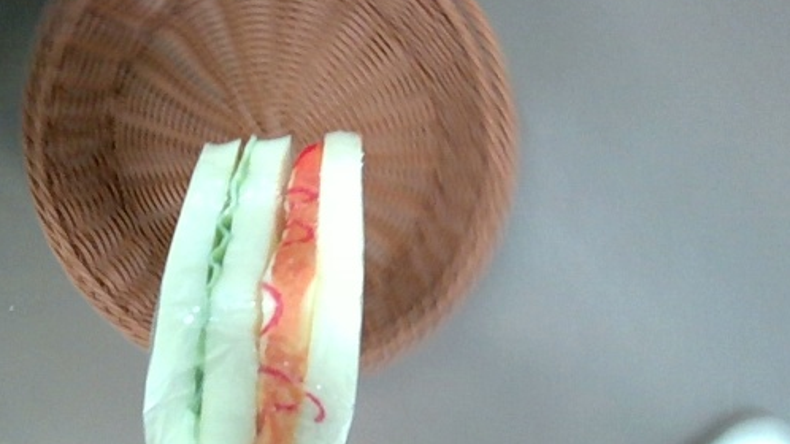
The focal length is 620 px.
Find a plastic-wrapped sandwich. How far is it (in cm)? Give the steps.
Position in the image: (257, 321)
Edge pixels: (145, 386), (353, 402)
Size in pixels = √((353 − 145)² + (402 − 386)²) = 209 px
True size ≈ 4.4 cm
Distance = focal length × true size / size in pixels = 620 × 4.4 / 209 = 13.1 cm
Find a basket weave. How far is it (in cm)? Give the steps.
Position in the image: (219, 19)
Edge pixels: (24, 133), (514, 133)
Size in pixels = 514 − 24 = 490 px
True size ≈ 29.1 cm
Distance = focal length × true size / size in pixels = 620 × 29.1 / 490 = 36.8 cm
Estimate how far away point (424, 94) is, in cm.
39.9
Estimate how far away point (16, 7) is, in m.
0.39
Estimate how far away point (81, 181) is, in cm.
39.6
